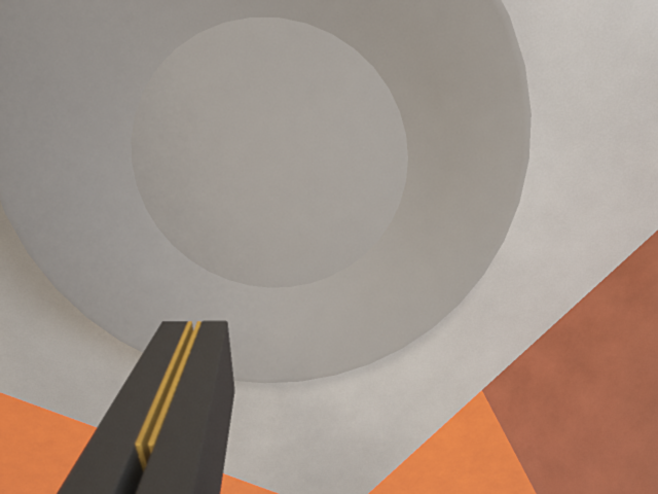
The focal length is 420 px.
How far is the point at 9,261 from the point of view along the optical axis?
7.89 inches

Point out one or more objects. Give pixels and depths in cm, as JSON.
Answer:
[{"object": "plate", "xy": [264, 166], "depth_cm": 18.4}]

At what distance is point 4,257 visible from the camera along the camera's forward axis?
7.84 inches

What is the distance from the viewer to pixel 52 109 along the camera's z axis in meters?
0.158

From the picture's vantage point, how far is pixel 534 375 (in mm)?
619

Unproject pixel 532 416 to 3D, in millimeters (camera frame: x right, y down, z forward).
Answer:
(285, 237, 589)

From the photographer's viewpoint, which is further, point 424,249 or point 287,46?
point 424,249

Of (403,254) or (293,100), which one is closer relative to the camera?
(293,100)

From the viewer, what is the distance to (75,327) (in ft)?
0.720

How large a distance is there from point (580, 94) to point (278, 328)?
0.177 meters

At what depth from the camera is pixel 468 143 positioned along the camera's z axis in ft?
0.577

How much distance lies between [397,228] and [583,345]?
1.686 ft

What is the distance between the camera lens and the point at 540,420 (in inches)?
22.66

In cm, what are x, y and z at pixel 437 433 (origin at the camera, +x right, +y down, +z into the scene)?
(38.1, 65.5, 147.3)

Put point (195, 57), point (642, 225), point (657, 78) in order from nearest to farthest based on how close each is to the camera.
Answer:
1. point (195, 57)
2. point (657, 78)
3. point (642, 225)

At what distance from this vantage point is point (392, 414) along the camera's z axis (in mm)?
265

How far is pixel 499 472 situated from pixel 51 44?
73.87 inches

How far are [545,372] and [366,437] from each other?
0.444 m
